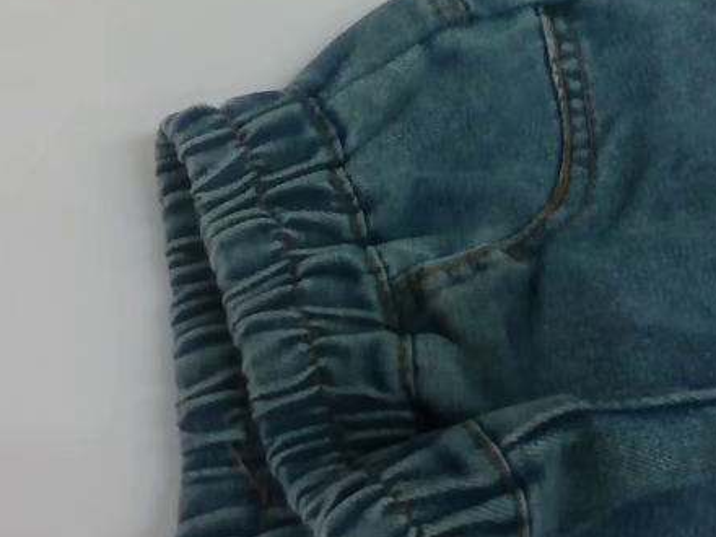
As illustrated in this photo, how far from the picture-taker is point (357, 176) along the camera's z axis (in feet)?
0.871

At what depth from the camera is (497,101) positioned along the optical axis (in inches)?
11.06

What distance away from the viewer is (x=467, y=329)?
0.250 meters

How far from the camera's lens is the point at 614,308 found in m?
0.254

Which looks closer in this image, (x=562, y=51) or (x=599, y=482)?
(x=599, y=482)

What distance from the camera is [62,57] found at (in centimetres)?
28.9

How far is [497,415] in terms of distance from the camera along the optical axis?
238mm

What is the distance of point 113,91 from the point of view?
0.935 ft

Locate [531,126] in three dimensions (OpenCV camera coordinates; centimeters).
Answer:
(4.9, -4.0, 28.0)

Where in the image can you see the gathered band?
[290, 438]

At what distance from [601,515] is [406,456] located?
0.159 feet

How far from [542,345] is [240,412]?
7.7 centimetres

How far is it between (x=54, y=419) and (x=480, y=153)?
13.2 cm

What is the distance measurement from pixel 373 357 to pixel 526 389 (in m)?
0.038

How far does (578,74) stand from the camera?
0.942 feet

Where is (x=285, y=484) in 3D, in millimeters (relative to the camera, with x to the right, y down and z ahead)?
(-17, 50, 230)
